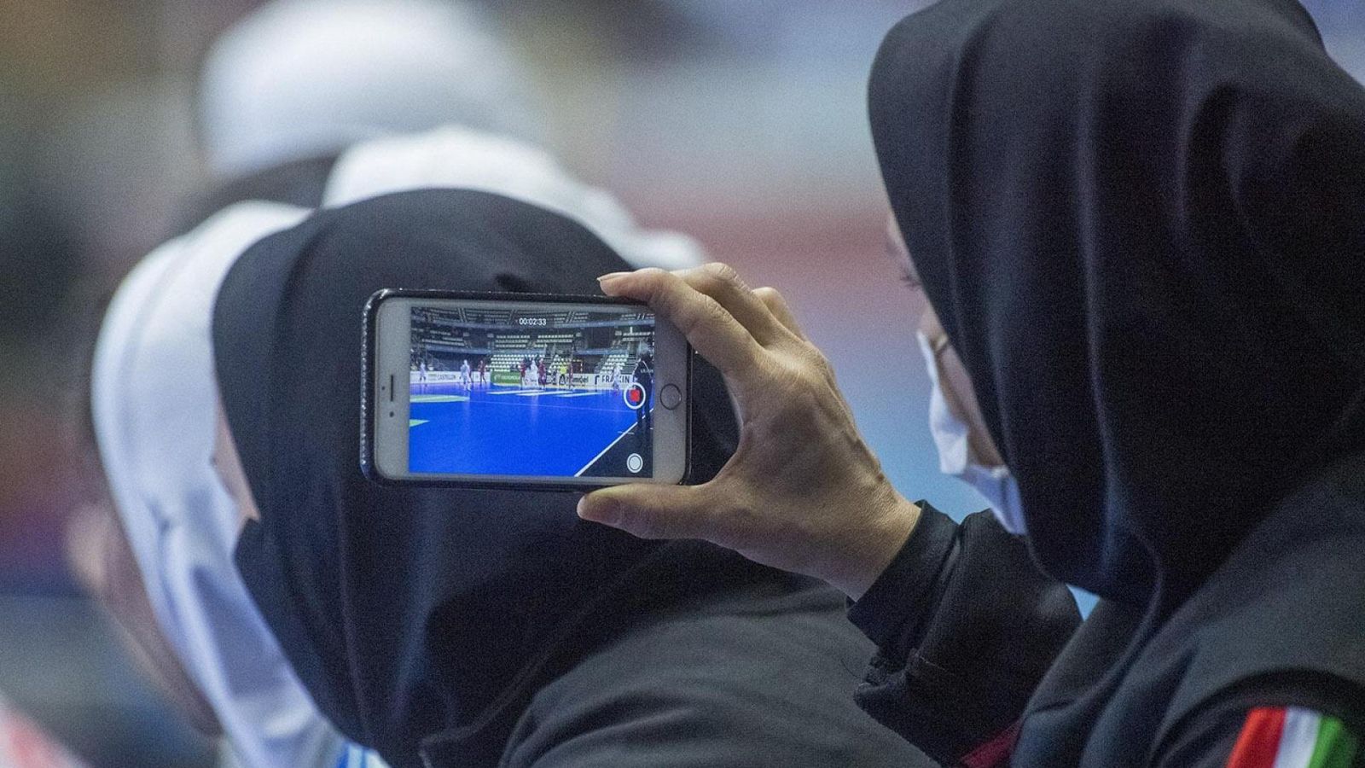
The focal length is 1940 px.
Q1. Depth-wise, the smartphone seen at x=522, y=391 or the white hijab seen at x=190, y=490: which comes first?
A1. Closer: the smartphone

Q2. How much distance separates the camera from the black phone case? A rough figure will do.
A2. 84 centimeters or so.

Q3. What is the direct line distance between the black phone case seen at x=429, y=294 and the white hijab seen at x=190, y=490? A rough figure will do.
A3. Somewhere around 51 centimeters.

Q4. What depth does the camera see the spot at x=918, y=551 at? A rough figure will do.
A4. Its depth is about 82 centimeters.

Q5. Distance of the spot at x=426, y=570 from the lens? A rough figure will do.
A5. I'd estimate 95 centimeters.

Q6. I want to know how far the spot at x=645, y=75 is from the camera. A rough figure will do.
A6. Looks like 141 centimeters.

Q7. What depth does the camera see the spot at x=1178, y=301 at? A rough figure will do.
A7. The spot at x=1178, y=301 sits about 71 centimeters away.

